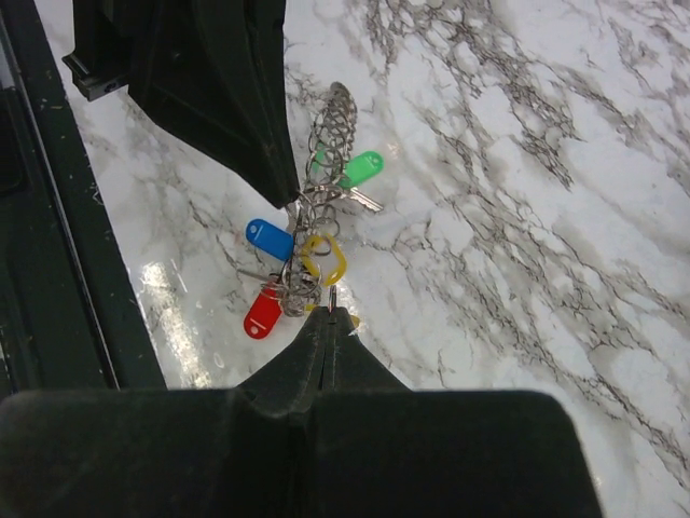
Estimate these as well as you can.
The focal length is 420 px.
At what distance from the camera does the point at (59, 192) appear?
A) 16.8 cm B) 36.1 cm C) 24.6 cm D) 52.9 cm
B
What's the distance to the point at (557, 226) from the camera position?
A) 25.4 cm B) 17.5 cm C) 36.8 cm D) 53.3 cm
C
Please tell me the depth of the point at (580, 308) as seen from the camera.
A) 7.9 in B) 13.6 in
B
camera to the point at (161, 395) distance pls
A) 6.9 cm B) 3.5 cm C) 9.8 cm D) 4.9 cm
B
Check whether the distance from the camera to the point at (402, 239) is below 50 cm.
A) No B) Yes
B
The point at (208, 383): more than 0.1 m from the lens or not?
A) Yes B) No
A
